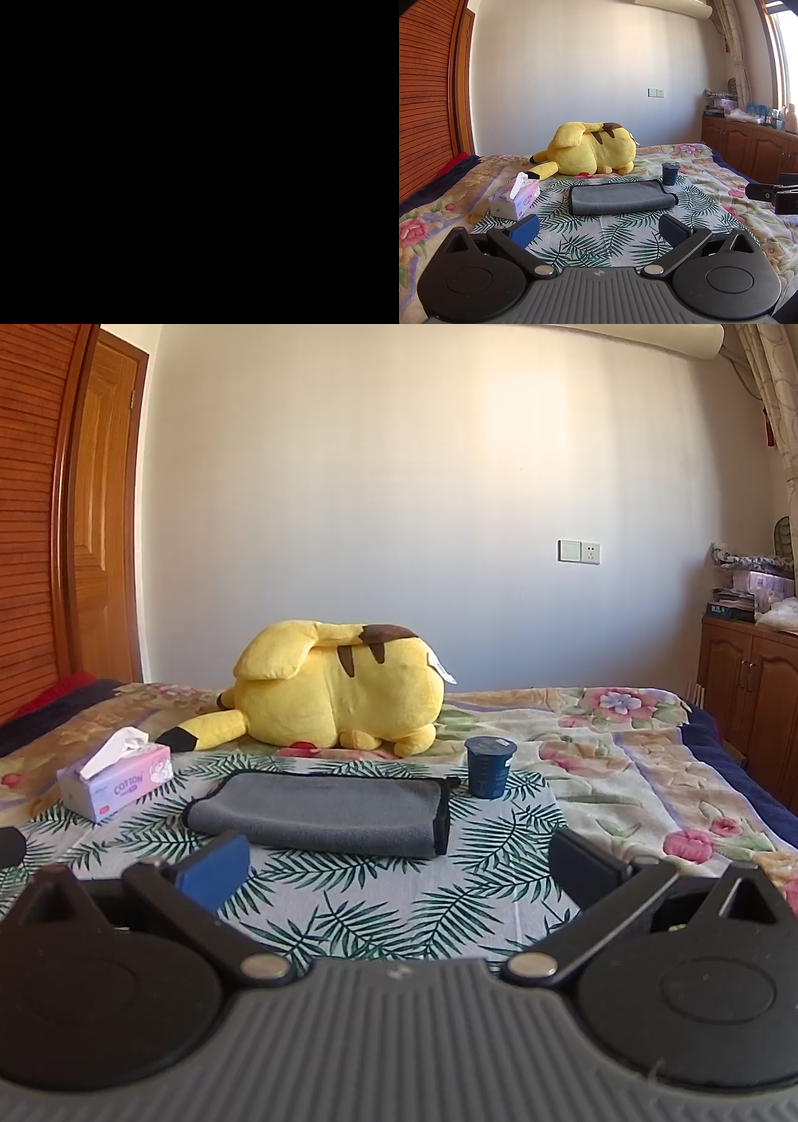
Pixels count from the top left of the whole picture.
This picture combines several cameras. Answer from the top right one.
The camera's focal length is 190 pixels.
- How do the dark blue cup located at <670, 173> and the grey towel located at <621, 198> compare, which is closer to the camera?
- The grey towel, by the look of it.
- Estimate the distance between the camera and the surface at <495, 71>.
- Roughly 1.42 metres from the viewpoint.
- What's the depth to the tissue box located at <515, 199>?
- Around 0.41 metres.
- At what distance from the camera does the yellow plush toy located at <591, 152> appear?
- The camera is 0.75 metres from the yellow plush toy located at <591, 152>.
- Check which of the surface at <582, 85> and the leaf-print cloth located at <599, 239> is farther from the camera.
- My answer is the surface at <582, 85>.
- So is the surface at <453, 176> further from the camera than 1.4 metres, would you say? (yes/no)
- No
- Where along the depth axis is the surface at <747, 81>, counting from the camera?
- Roughly 1.23 metres from the viewpoint.
